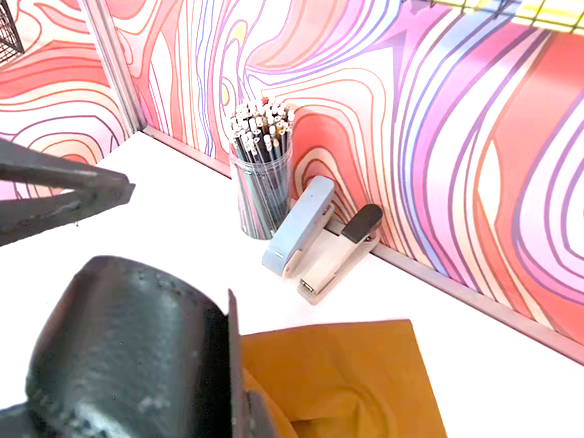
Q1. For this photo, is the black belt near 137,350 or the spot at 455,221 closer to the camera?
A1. the black belt near 137,350

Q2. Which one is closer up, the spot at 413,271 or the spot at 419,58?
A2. the spot at 419,58

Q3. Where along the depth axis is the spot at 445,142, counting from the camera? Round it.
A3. 44 cm

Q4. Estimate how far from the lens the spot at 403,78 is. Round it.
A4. 42 cm

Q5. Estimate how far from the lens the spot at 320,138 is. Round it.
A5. 52 cm

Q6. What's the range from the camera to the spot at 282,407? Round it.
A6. 41 cm

